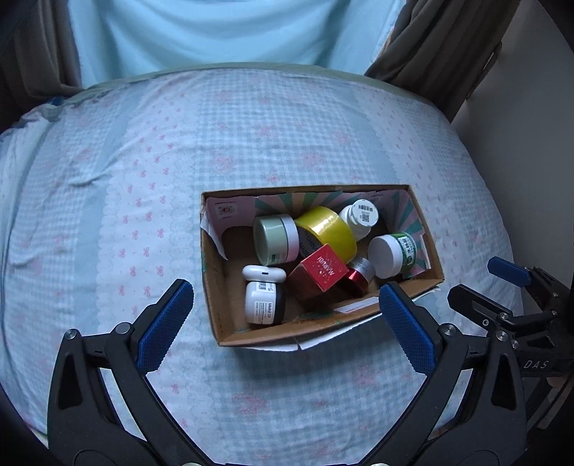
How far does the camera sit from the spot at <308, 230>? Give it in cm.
26.2
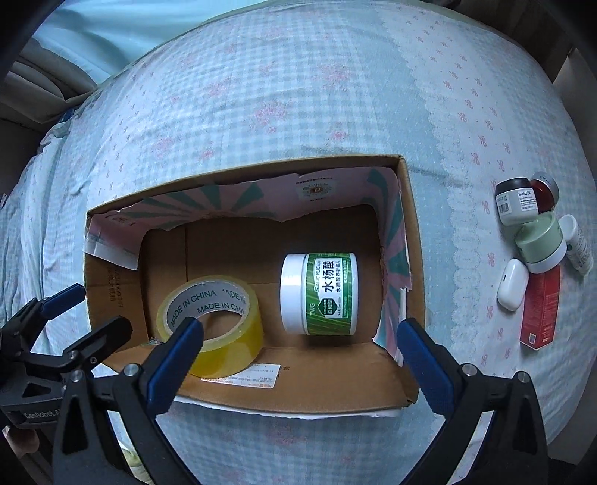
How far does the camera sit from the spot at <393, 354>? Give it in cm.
14.8
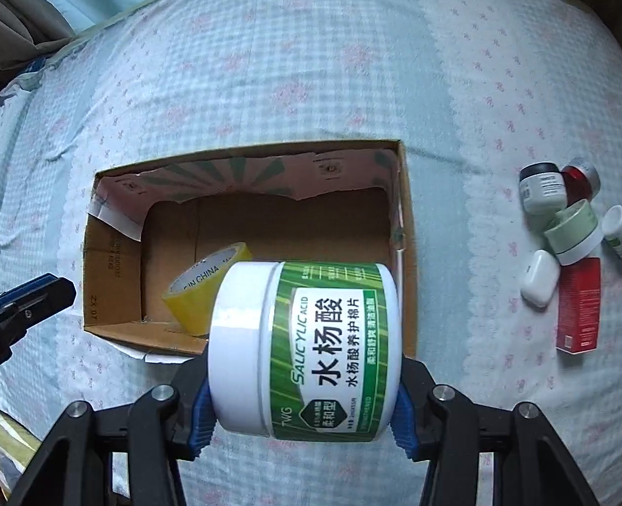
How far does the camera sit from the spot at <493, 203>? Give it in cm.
28.1
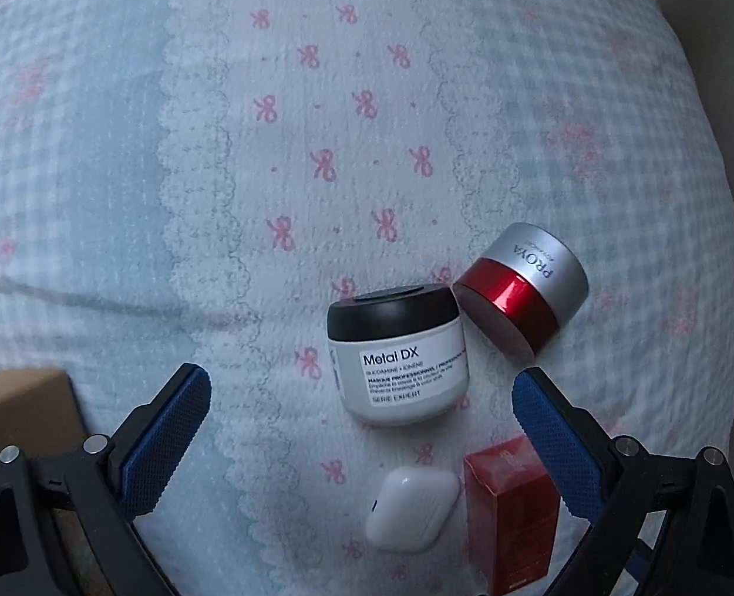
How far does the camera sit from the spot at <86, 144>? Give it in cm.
13.0
